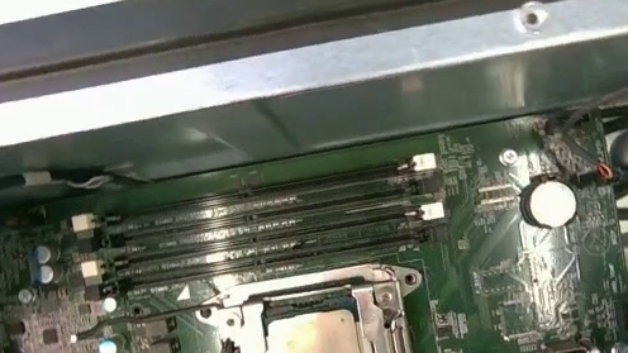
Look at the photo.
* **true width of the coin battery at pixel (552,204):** 0.024 m.
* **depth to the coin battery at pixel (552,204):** 0.218 m.
